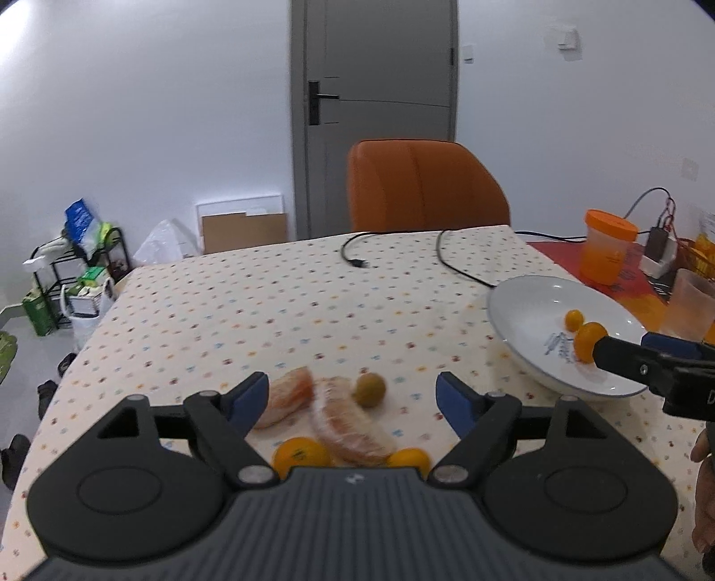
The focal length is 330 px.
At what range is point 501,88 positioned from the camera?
1.159m

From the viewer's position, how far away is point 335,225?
1.772 metres

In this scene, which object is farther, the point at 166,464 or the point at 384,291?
the point at 384,291

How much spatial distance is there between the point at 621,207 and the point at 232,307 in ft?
3.497

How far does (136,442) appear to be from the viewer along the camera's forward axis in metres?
0.061

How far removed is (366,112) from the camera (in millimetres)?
1504

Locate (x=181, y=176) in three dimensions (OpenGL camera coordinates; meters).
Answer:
(-0.880, 0.626, -1.456)

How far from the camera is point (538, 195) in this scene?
3.685 ft

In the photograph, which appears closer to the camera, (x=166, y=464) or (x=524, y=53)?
(x=166, y=464)

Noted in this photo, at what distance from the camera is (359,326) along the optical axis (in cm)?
35.0

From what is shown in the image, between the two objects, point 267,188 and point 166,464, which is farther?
point 267,188

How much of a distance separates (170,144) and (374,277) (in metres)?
1.512

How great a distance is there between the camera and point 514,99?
1.106m

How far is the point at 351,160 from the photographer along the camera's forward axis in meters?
0.624

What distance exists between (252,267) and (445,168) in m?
0.538

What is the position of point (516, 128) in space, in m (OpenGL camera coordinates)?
(0.686, 0.718, -1.149)

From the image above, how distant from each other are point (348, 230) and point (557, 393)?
162.4 centimetres

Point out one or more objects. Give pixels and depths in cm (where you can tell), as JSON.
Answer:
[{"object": "orange chair", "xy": [425, 188], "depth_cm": 74.6}, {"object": "black cable", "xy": [358, 262]}, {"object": "plate", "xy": [514, 313], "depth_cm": 33.9}, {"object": "small yellow-green fruit", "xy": [369, 389], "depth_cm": 25.1}]
